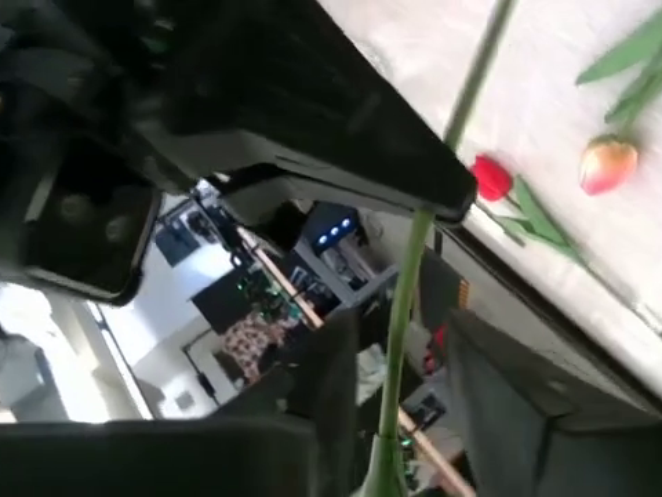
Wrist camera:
- How far back from the lens is pixel (533, 236) in metres? Digits only.
= 0.420
- Depth estimate for pixel (517, 97), please. (Unit: metres) Digits only.
= 0.350
- Pixel (225, 69) — depth in metres? Digits only.
= 0.116
- Looking at this photo, is pixel (8, 476) or pixel (184, 220) farther from where the picture was taken?
= pixel (184, 220)
- Pixel (8, 476) is how far from pixel (184, 220) in metres? Digits only.
= 4.433
